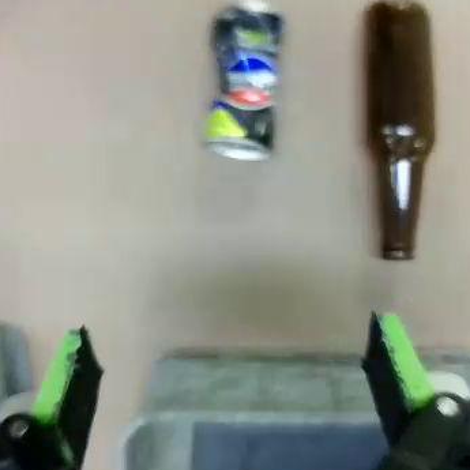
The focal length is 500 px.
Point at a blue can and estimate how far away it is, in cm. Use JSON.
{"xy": [244, 83], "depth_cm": 33.8}
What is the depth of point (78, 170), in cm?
37.7
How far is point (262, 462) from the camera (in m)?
0.362
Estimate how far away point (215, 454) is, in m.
0.362
